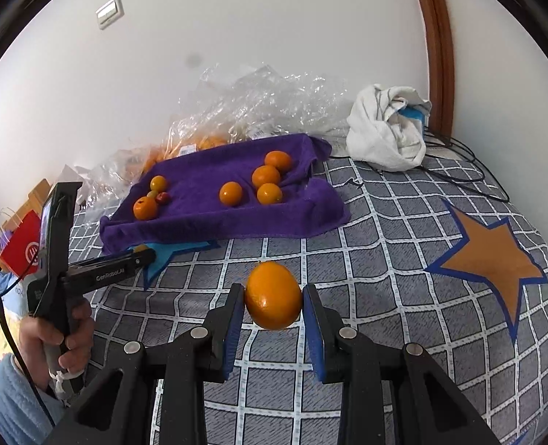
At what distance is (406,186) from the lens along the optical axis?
273mm

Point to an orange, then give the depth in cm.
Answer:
[273, 295], 10.4 cm

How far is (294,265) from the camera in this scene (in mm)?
218

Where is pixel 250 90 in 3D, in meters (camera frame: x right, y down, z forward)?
(-0.052, -0.301, 0.448)

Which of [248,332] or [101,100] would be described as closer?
[248,332]

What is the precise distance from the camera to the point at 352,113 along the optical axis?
0.361 meters

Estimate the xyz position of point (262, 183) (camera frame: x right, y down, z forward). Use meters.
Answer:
(-0.016, -0.054, 0.306)

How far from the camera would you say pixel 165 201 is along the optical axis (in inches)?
13.77

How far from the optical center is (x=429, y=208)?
232 mm

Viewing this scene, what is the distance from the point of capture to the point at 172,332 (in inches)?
7.30

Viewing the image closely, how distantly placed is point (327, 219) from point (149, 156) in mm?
466

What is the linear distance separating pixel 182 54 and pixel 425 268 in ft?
2.056

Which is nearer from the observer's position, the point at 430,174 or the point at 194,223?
the point at 194,223

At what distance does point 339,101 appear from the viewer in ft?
1.354

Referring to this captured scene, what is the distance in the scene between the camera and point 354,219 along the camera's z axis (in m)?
0.246

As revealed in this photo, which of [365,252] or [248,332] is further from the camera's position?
[365,252]

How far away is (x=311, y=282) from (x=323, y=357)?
133 millimetres

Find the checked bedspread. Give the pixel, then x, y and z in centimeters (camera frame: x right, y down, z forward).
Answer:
[378, 262], at (9.9, 3.6, 19.4)

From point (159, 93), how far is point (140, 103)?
0.071m
